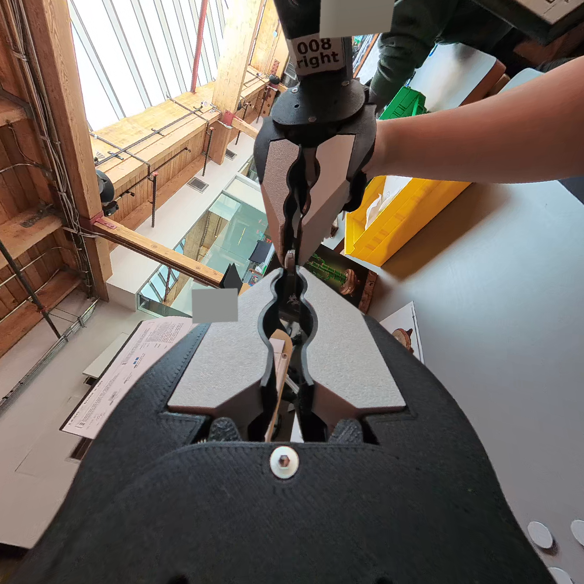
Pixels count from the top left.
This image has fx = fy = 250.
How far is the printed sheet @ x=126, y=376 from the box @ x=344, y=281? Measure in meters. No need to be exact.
0.54

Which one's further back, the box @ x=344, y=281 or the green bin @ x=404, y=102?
green bin

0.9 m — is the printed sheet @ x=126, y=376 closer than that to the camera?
yes

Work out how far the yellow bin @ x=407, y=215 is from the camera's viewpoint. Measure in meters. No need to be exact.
0.52

